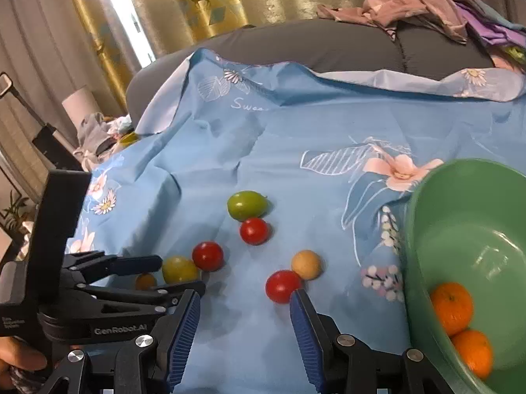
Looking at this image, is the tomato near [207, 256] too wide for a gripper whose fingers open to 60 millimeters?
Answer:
No
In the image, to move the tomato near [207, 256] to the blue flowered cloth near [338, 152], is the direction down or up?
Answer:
Up
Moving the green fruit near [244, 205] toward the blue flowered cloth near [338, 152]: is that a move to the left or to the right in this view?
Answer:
Right
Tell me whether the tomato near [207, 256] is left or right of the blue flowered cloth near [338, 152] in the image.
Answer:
Left
